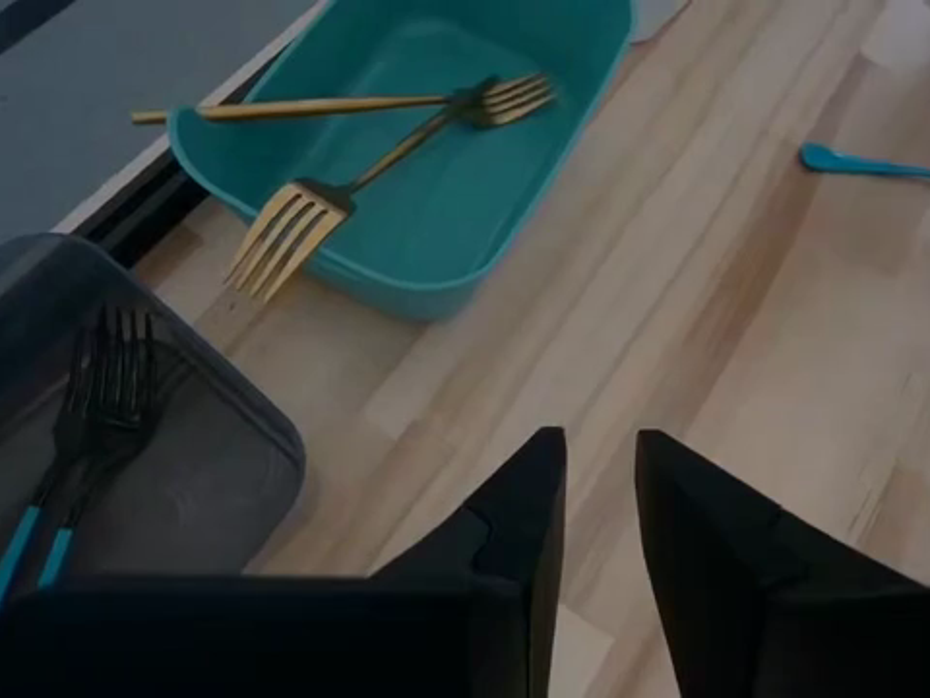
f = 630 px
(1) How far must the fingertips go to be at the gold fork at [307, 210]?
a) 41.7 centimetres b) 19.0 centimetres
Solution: b) 19.0 centimetres
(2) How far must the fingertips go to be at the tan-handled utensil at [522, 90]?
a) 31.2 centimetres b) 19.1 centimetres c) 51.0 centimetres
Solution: a) 31.2 centimetres
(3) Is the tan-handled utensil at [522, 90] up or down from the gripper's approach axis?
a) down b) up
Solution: b) up
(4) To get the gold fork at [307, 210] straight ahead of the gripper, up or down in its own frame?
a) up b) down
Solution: a) up
